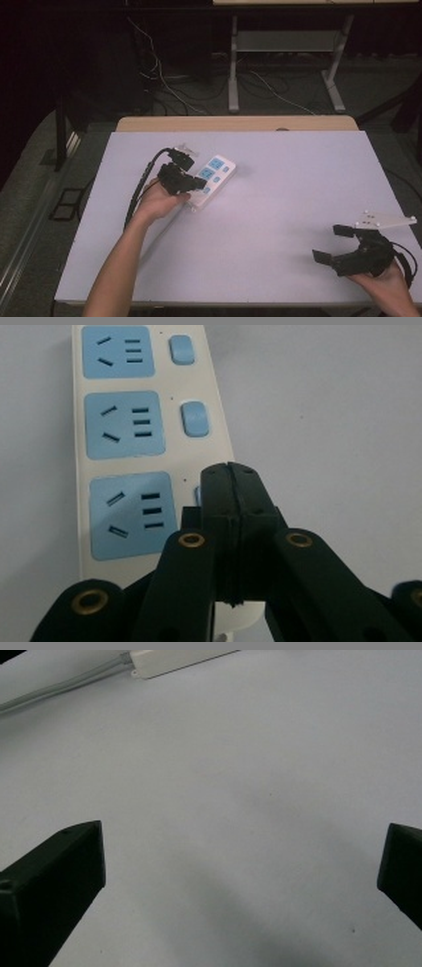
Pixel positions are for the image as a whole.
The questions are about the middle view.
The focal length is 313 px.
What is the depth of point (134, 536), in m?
0.124
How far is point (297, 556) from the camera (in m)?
0.066
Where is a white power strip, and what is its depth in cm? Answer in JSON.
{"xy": [144, 440], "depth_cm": 13.9}
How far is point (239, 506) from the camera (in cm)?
8.2
